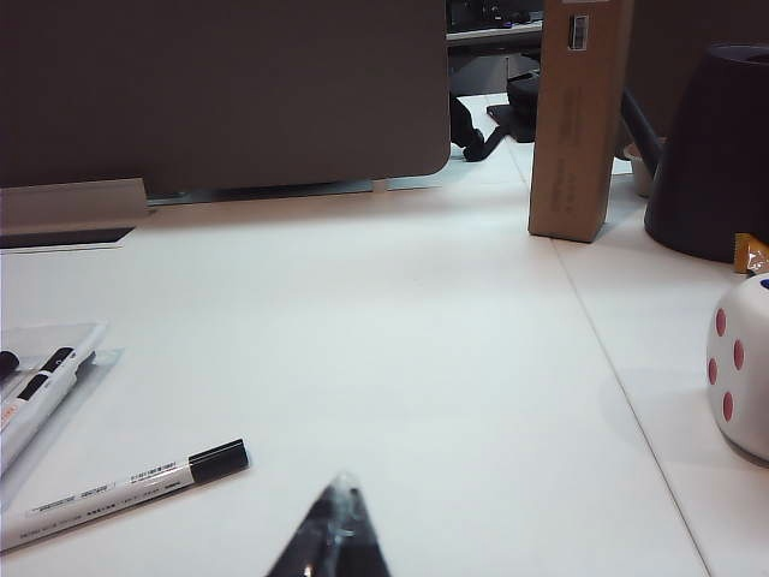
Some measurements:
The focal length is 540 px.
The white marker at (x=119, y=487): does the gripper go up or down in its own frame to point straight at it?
down
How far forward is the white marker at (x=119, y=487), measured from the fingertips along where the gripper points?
14.0 centimeters
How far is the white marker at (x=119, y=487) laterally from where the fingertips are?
left by 14.8 centimeters
